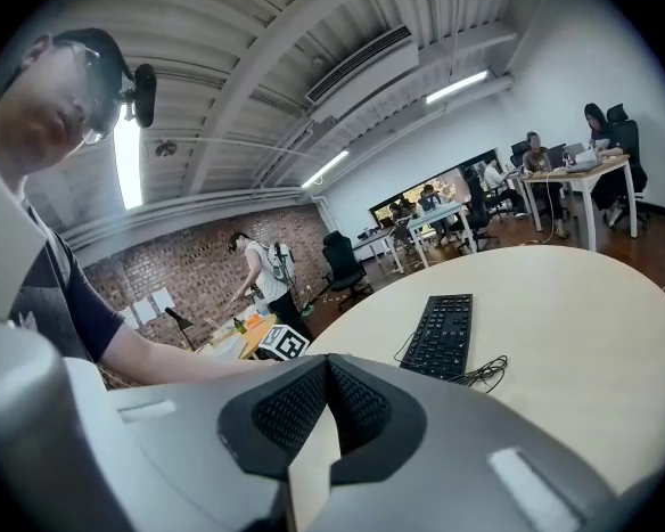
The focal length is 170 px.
How far is point column 205, row 273 from where the picture was taken? Use a full sentence. Point column 205, row 273 lies at roughly 2.33m from the camera.
How far is point column 264, row 162 from where the picture was taken? Use a full sentence. Point column 264, row 162 lies at roughly 2.72m from the camera.
How far is point column 364, row 303 from where the picture was taken? Use a full sentence. Point column 364, row 303 lies at roughly 0.76m from the camera.
How far is point column 190, row 264 from where the picture was taken? Use a full sentence. Point column 190, row 264 lies at roughly 2.19m from the camera.
How far is point column 424, row 272 from where the picture was taken? Use a full sentence. Point column 424, row 272 lies at roughly 0.73m from the camera.
